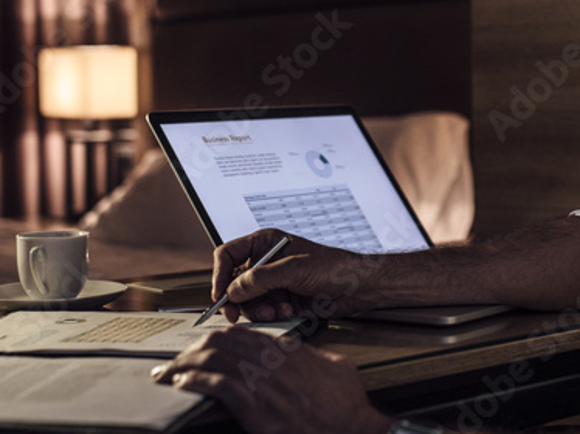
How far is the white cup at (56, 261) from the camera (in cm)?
138.6
